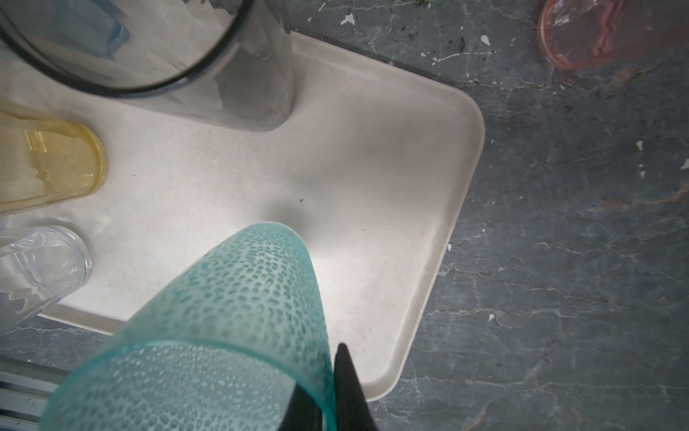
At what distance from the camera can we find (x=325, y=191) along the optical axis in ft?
0.686

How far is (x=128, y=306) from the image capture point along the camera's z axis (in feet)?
0.740

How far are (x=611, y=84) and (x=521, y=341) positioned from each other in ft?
0.734

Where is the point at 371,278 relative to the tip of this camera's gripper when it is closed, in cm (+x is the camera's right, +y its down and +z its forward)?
(4.0, 0.3, 12.7)

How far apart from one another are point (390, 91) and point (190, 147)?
0.561 feet

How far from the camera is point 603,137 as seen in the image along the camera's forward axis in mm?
206

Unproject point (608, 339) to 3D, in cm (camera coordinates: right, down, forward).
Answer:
(27.3, 11.3, 23.6)

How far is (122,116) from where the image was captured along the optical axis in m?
0.199

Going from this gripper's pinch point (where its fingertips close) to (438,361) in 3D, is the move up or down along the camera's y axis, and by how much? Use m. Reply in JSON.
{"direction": "down", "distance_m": 0.085}

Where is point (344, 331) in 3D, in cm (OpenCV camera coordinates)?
(1.4, 10.3, 23.0)

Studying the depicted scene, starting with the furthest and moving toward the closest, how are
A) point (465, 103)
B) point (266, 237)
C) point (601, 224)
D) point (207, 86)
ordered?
1. point (601, 224)
2. point (465, 103)
3. point (266, 237)
4. point (207, 86)

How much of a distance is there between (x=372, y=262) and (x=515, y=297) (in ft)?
0.466

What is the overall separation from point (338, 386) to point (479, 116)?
203 mm

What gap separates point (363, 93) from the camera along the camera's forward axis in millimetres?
195

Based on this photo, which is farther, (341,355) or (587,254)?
(587,254)

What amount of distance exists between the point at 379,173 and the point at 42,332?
0.352 meters

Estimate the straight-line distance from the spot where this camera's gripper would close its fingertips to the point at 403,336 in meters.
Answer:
0.163

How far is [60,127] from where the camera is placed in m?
0.175

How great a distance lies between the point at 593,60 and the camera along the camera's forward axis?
196 mm

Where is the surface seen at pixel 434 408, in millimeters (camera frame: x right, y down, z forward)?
(109, 185, 247)

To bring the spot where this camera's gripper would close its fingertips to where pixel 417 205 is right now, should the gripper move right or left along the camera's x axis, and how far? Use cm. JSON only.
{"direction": "right", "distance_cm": 7.8}

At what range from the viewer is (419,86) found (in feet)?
0.632

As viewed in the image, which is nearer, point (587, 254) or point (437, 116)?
point (437, 116)

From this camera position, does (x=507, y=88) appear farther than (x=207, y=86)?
Yes

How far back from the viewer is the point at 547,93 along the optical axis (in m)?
0.200

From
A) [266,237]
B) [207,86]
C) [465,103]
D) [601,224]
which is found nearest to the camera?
[207,86]

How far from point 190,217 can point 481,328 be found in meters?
0.289
